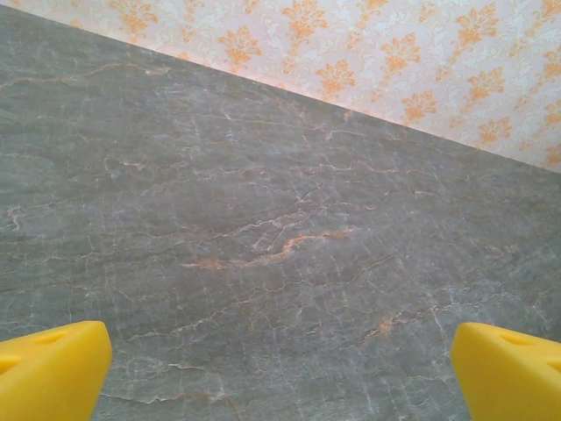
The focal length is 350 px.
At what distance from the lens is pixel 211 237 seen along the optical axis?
31.0cm

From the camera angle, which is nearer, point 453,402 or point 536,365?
point 536,365

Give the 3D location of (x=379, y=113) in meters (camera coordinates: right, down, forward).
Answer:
(0.162, -0.154, 0.541)

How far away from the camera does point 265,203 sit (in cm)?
35.5

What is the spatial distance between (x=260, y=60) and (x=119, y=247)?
33.4 cm

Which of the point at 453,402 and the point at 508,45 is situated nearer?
the point at 453,402

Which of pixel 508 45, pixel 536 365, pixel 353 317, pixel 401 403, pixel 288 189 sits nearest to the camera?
pixel 536 365

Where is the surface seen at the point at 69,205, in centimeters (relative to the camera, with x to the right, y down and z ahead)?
(-17.2, -0.5, 28.6)

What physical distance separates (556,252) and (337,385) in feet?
1.31

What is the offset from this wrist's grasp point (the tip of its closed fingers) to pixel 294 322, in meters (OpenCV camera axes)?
(0.014, 0.057, 0.191)

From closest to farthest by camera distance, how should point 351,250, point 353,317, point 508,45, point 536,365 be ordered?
1. point 536,365
2. point 353,317
3. point 351,250
4. point 508,45

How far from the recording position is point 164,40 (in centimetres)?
46.6

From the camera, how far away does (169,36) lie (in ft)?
1.52

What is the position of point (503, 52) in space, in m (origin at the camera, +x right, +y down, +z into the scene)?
(0.311, -0.217, 0.467)

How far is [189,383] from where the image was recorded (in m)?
0.23

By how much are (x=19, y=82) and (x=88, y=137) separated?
0.339ft

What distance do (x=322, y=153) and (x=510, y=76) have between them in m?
0.31

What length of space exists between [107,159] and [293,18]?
0.29 metres

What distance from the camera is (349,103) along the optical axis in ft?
1.73

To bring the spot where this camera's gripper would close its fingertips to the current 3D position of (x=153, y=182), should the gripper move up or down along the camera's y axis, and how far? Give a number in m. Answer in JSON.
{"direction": "up", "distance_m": 0.062}

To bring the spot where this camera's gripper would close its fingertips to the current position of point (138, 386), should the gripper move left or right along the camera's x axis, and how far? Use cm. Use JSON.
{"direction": "left", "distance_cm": 9.1}

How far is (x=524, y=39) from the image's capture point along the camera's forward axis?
1.490 feet

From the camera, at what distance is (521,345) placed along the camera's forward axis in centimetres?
7.6

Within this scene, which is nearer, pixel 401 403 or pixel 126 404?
pixel 126 404

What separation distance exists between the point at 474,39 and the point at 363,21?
15.3 cm

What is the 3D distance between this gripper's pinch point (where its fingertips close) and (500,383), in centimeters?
5.2

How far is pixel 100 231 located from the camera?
280mm
